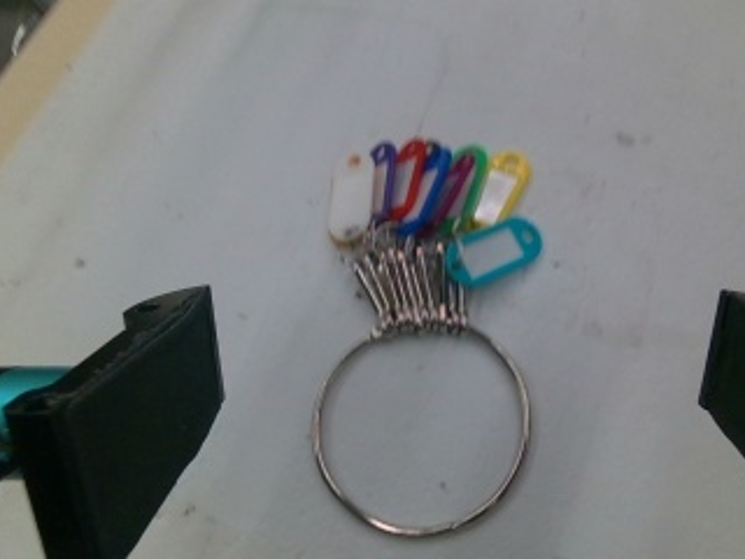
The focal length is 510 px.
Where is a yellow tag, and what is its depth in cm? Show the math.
Location: (506, 180)
Endpoints: (484, 186), (520, 197)
Size in the image = √((520 - 484)² + (197 - 186)²) = 38 px
Real size ≈ 1.8 cm
Distance = focal length · real size / size in the image = 510 · 1.8 / 38 = 24.2 cm
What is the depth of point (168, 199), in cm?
27.0
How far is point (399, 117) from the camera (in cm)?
26.8
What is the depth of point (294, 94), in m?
0.285
